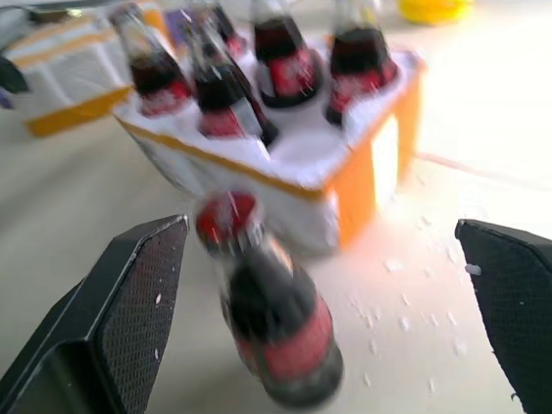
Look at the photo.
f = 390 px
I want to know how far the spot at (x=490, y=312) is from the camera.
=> 0.087 meters.
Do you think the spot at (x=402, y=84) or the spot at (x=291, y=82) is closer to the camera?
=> The spot at (x=402, y=84).
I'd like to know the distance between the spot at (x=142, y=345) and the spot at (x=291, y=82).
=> 0.311 meters.
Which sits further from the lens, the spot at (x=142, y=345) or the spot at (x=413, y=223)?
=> The spot at (x=413, y=223).
